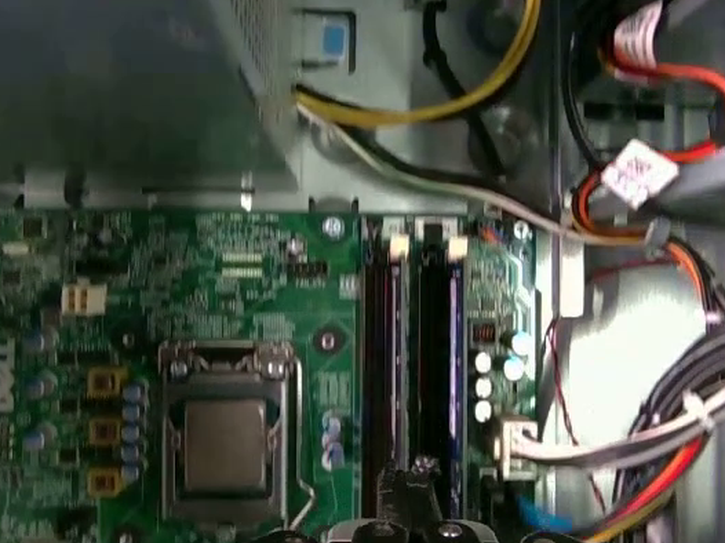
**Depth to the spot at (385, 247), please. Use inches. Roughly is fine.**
8 inches from the camera.

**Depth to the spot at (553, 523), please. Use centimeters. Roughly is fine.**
It's roughly 18 centimeters from the lens.

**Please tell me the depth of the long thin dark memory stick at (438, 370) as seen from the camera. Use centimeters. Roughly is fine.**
Maybe 20 centimeters.

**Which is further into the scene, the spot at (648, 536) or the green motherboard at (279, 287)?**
The green motherboard at (279, 287) is farther.

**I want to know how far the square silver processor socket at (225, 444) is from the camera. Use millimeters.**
Depth: 200 millimeters.

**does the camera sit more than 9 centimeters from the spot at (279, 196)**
yes

